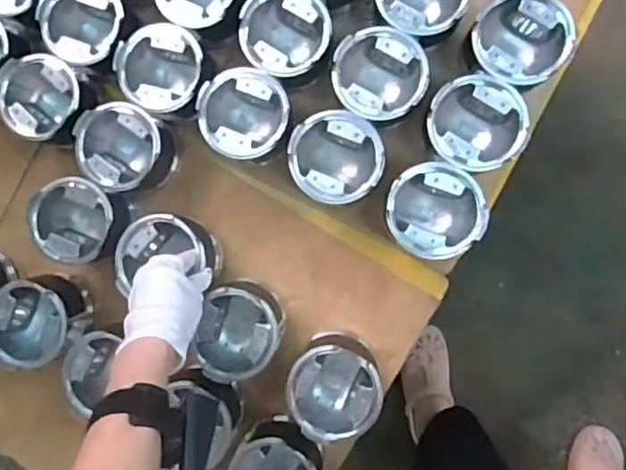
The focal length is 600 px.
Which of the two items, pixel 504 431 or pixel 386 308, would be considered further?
pixel 504 431

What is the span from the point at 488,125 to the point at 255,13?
0.289 meters

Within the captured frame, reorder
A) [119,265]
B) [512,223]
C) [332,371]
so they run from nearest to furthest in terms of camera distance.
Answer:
[119,265]
[332,371]
[512,223]

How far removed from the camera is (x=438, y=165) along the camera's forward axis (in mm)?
632

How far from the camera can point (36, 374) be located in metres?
0.818

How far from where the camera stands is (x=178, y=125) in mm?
725

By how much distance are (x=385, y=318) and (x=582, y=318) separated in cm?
69.2

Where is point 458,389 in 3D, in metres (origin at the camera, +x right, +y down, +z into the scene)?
(0.291, 0.308, 1.280)

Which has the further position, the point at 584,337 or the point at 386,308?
the point at 584,337

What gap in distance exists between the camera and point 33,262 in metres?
0.774

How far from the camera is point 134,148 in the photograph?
715mm

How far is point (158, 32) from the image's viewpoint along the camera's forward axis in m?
0.643

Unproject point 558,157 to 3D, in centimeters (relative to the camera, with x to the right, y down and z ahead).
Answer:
(48.3, -15.5, 122.9)

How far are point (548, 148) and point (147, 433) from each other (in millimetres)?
1022

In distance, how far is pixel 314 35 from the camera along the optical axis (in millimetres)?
665

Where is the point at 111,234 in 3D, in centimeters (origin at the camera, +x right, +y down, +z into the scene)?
(-22.8, -0.1, 66.7)

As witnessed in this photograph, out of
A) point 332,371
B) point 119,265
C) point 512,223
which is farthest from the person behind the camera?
point 512,223

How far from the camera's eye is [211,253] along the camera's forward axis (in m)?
0.671

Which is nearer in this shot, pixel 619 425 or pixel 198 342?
pixel 198 342

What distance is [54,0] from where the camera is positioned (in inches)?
25.44

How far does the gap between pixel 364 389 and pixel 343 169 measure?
0.238 metres

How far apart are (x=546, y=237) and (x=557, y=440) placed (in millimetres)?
401

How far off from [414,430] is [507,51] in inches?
32.90
